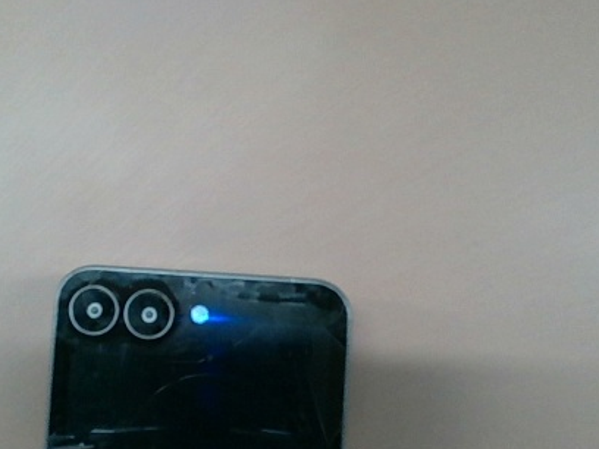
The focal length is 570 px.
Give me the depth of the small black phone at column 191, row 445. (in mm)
136

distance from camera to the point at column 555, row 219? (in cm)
18.9

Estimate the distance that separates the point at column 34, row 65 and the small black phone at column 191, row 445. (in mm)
120

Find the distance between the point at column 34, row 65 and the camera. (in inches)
6.6

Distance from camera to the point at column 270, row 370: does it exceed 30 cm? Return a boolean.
false

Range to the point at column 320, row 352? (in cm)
14.5

